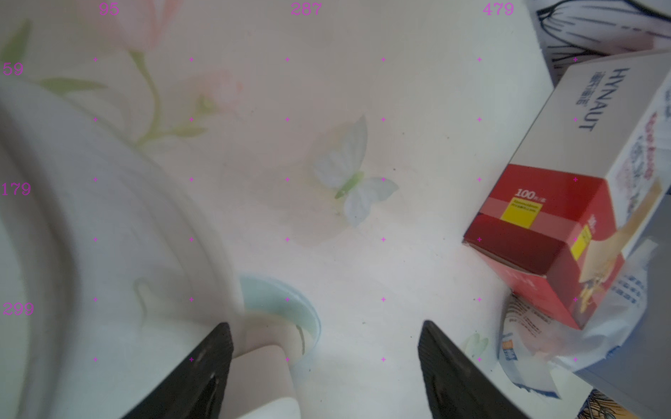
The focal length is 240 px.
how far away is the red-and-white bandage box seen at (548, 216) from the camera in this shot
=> 13.3 cm
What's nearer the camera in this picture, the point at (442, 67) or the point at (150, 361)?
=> The point at (150, 361)
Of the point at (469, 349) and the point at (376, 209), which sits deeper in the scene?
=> The point at (469, 349)
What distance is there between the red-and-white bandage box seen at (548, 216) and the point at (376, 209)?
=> 9.5 cm
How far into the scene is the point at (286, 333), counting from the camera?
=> 11.6 cm
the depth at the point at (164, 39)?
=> 6.7 cm
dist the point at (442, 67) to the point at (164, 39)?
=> 11.5 cm
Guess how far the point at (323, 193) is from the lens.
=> 10.5 cm
